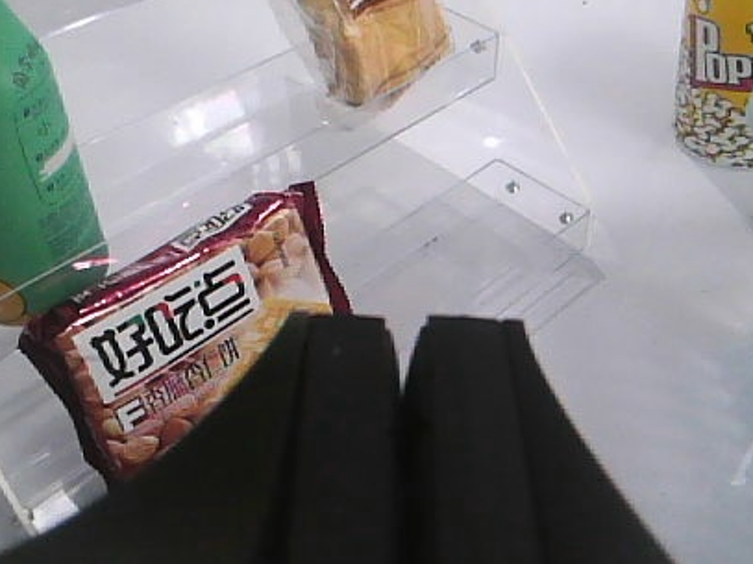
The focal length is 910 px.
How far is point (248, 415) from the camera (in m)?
0.089
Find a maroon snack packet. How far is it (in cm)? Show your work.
Location: (148, 346)
Endpoints: (66, 407), (324, 251)
Apparent size = sqrt((324 - 66)^2 + (407 - 251)^2) = 301 px
Real size: about 13.2 cm
Depth = focal length * real size / apparent size = 910 * 13.2 / 301 = 39.9 cm
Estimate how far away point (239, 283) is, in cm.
40.6
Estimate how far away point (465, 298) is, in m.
0.546
